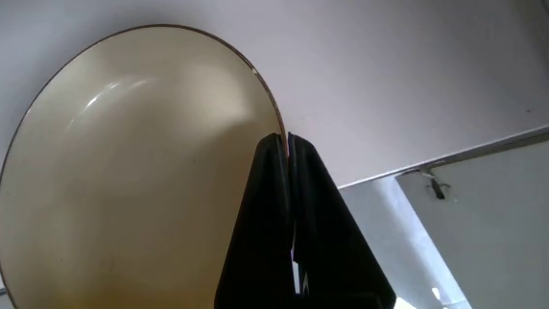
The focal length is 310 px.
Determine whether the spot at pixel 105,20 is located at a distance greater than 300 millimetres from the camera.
No.

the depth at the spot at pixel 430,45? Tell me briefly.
Around 190 millimetres.

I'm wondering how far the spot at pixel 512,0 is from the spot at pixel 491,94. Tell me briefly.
Roughly 54 millimetres in a straight line.

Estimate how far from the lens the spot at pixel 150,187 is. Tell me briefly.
Looks like 157 millimetres.

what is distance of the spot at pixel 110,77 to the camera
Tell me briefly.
Approximately 157 millimetres.

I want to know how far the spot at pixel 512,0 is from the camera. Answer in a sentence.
The camera is 184 millimetres from the spot at pixel 512,0.

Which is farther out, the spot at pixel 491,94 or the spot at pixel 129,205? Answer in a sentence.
The spot at pixel 491,94 is the farther one.

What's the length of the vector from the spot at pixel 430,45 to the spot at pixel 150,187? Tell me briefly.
roughly 178 millimetres

